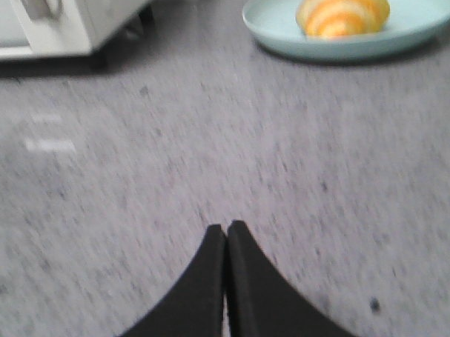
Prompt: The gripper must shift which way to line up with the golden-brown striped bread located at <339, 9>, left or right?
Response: From what I can see, right.

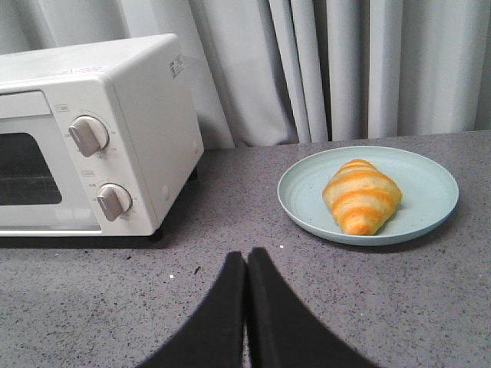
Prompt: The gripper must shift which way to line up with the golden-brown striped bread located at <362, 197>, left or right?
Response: From what I can see, right.

